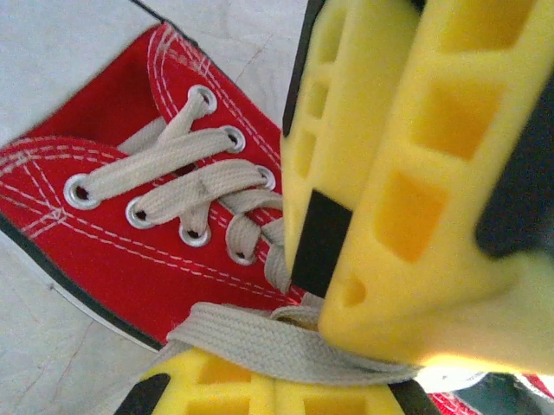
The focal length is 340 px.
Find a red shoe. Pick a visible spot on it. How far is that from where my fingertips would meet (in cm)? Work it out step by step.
Where the fingertips would meet: pixel (274, 337), depth: about 9.3 cm
Red shoe: pixel (139, 278), depth: about 9.9 cm
Forward = object depth - fingertip depth = 9.9 - 9.3 = 0.6 cm
Right of the fingertips: about -4.0 cm
Down from the fingertips: about -1.5 cm
Total distance = sqrt(forward^2 + right^2 + down^2) = sqrt(0.6^2 + (-4.0)^2 + (-1.5)^2) = 4.3 cm
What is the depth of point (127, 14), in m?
0.101
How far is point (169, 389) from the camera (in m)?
0.059
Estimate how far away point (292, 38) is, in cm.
17.6
